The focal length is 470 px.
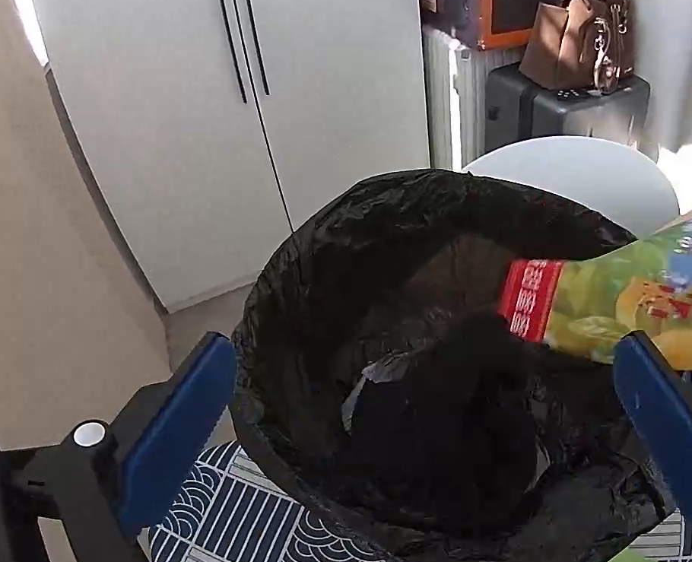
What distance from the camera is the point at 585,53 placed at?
33.28 inches

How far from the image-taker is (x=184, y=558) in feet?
1.072

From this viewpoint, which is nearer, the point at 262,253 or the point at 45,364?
the point at 45,364

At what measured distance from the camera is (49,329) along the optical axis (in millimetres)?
683

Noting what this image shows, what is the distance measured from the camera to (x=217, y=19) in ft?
3.197

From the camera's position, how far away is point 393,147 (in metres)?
1.407

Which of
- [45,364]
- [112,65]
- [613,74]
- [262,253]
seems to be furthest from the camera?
[262,253]

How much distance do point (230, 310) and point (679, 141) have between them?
4.700 feet

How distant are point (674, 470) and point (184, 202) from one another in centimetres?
133.8

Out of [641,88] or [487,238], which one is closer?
[487,238]

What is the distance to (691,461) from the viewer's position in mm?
65

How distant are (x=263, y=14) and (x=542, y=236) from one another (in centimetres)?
99.3

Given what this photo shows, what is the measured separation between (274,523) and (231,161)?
107.3 centimetres

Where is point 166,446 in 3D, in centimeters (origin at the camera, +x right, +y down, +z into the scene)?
(-3.6, 3.3, 8.4)

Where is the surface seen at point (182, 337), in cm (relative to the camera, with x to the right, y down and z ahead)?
(-53.1, 19.4, 145.9)

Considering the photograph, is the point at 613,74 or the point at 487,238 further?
the point at 613,74

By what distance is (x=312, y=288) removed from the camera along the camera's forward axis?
0.994 ft

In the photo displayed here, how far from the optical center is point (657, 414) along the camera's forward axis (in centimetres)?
8.1

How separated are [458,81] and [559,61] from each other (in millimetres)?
327

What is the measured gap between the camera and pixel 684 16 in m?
0.755

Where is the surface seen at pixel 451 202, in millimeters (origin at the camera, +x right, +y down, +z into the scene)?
(74, -55, 320)

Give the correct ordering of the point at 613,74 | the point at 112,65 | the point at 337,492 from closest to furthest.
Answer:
the point at 337,492 → the point at 613,74 → the point at 112,65

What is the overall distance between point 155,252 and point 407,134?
2.814ft
